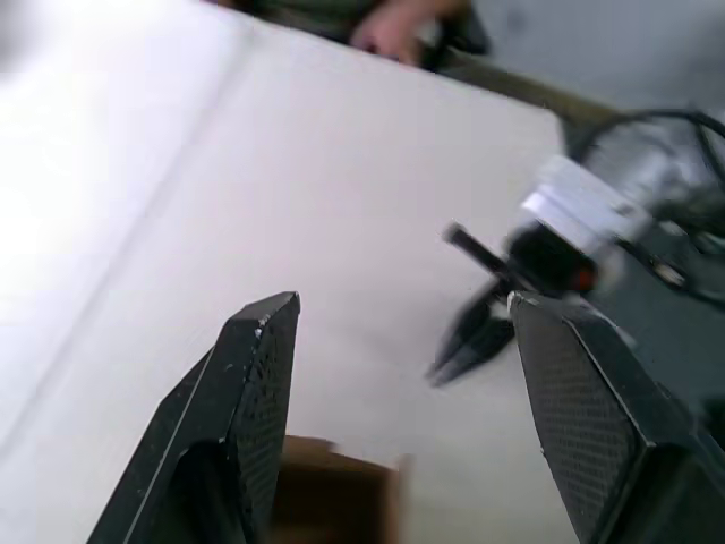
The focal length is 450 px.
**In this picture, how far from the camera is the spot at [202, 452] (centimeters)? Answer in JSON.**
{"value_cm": 6}

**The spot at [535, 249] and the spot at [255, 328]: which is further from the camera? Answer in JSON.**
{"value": "spot at [535, 249]"}

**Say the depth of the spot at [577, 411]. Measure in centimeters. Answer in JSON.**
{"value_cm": 7}

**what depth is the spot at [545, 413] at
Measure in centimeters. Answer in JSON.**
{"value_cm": 8}

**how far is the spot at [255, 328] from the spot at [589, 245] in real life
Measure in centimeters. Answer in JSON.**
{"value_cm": 17}

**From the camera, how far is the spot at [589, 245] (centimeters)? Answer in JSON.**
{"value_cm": 20}

